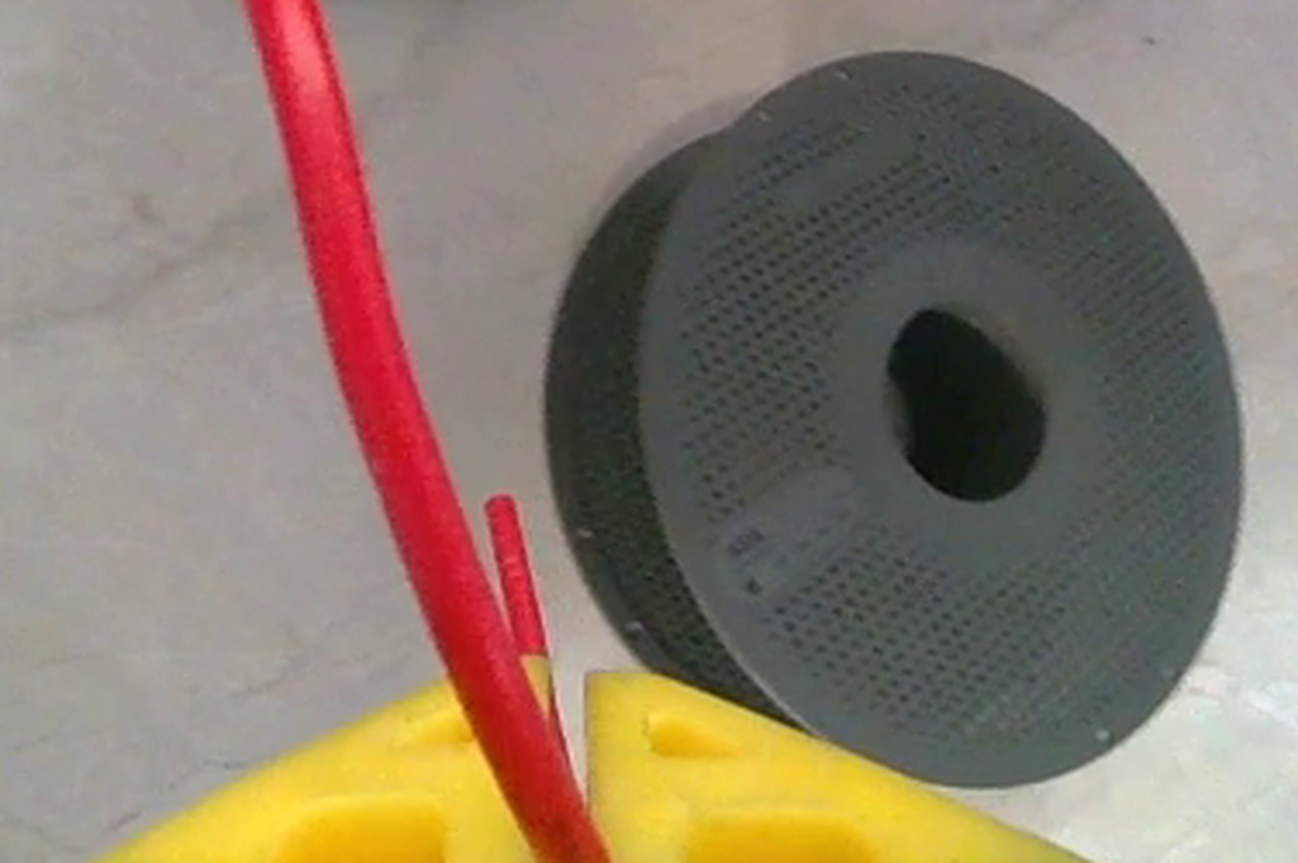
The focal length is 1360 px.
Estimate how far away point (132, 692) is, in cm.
33.2
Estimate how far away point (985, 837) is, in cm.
6.9
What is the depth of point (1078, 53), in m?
0.508
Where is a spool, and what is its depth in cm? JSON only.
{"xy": [871, 402], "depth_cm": 35.5}
